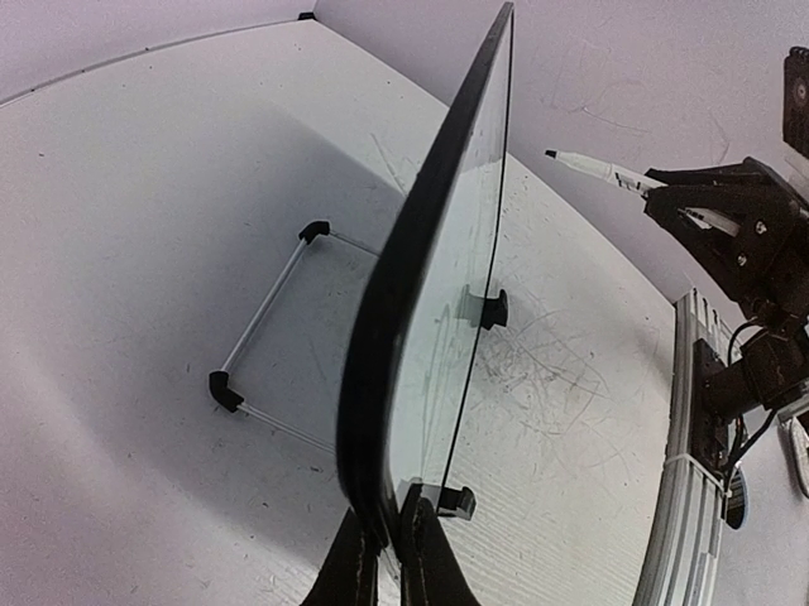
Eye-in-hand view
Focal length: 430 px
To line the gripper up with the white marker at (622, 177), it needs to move 11.5 cm right.
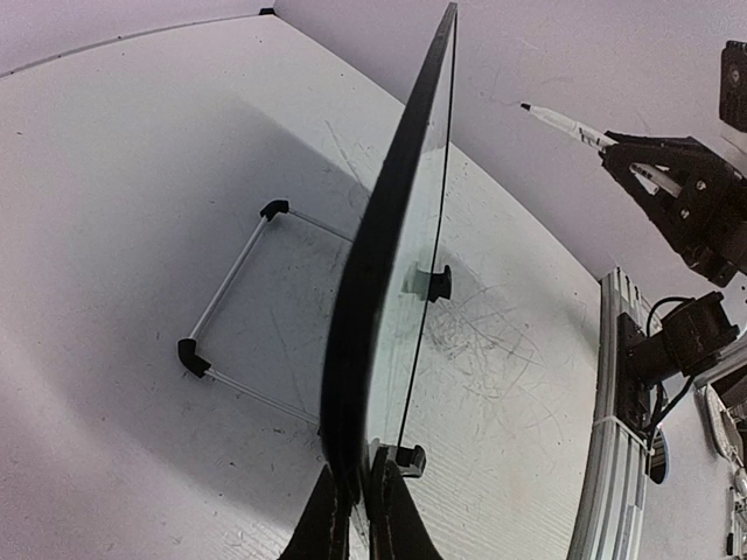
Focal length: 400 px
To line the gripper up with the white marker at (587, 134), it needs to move 13.2 cm right.
